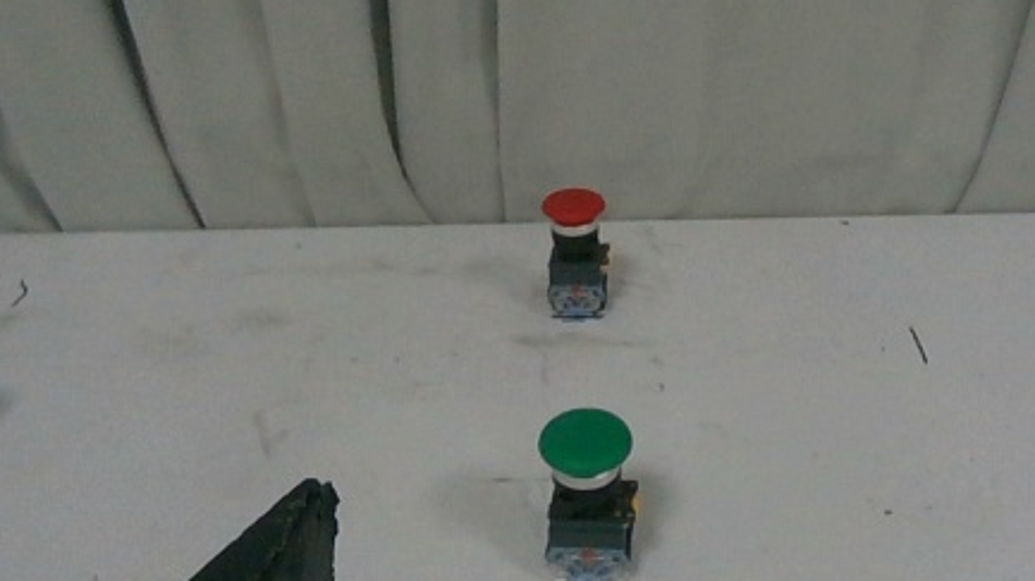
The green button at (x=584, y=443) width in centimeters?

3.6

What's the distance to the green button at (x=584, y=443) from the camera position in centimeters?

38.0

